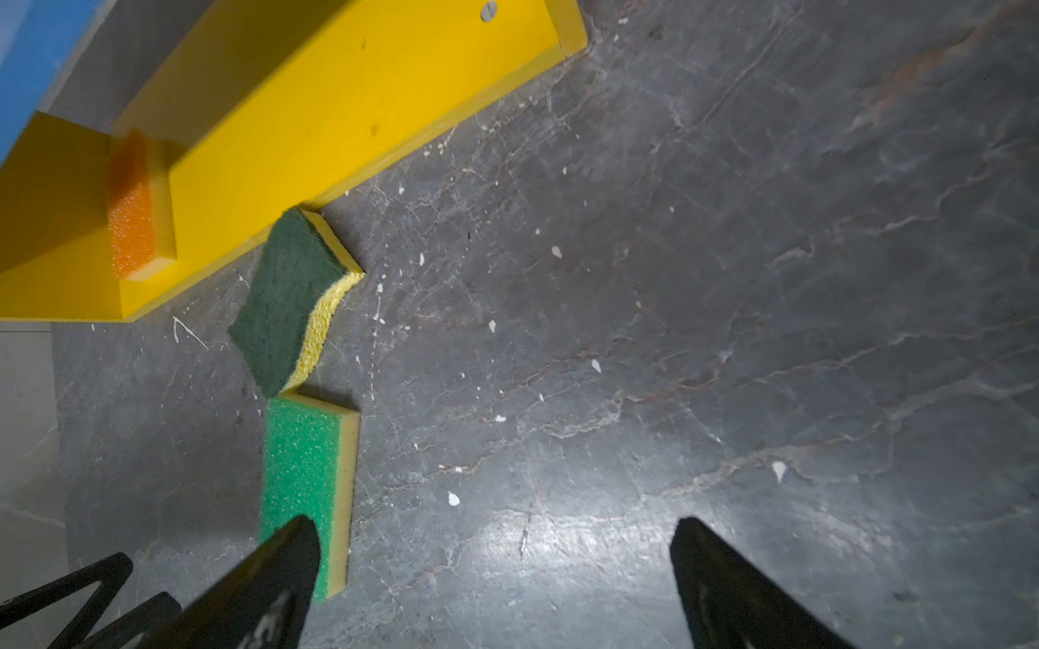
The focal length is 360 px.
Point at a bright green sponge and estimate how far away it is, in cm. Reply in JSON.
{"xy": [311, 429], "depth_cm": 23.8}
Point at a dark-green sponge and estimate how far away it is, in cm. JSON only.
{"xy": [308, 271], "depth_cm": 23.6}
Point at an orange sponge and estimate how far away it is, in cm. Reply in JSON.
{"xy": [138, 174], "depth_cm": 32.3}
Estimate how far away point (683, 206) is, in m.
0.160
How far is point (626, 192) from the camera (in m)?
0.171
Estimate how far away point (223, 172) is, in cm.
29.9
